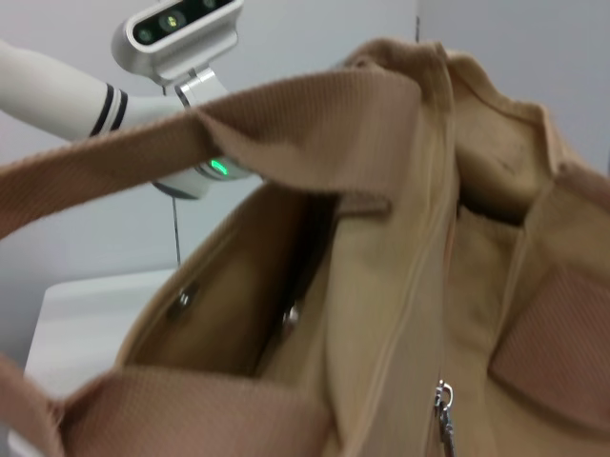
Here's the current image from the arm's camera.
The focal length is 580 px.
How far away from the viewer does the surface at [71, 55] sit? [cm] 77.2 cm or so.
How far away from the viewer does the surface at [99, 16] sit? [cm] 77.1 cm or so.
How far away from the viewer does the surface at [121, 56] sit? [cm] 38.1 cm or so.
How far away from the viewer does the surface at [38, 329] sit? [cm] 70.7 cm or so.
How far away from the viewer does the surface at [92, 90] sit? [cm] 48.3 cm or so.
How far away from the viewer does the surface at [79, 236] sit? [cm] 83.5 cm or so.
